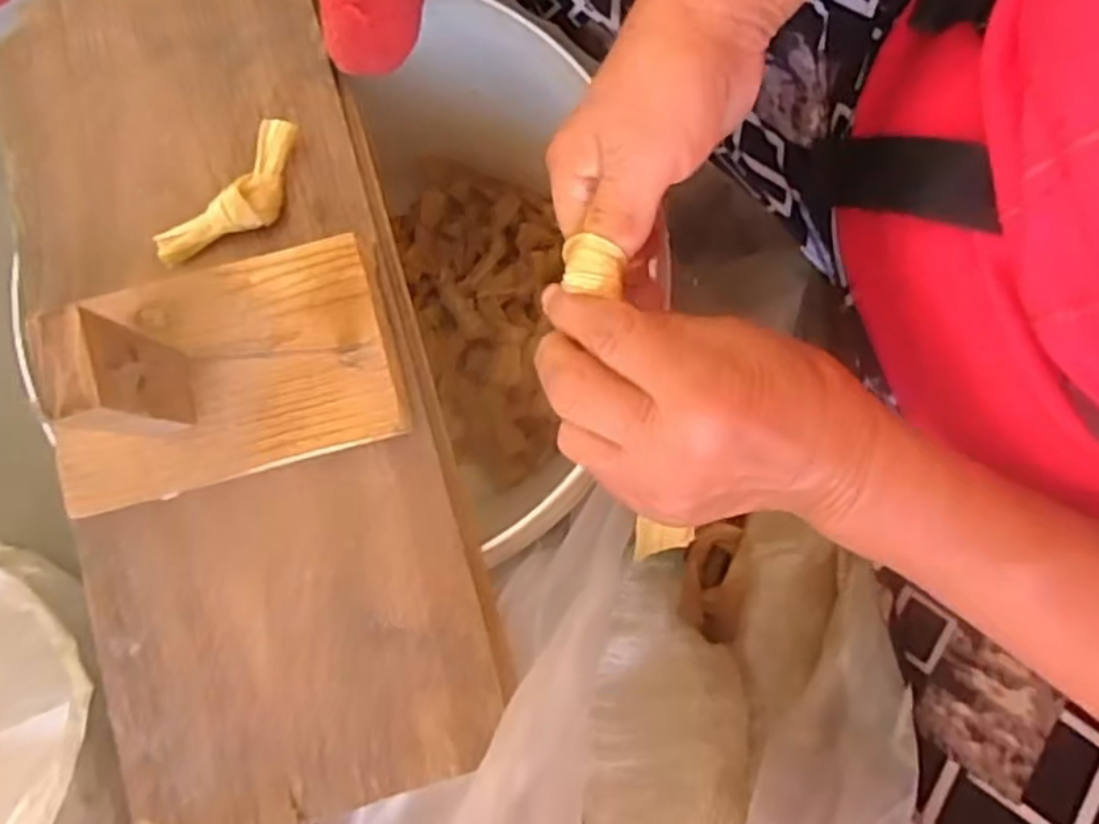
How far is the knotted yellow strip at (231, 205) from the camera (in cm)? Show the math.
Edges: (295, 126), (166, 265)
Actual span: about 8.5 cm
Span in pixels = sqrt((295 - 166)^2 + (265 - 126)^2) = 190 px
Focal length: about 850 px
Depth = focal length * actual span / span in pixels = 850 * 8.5 / 190 = 38.0 cm
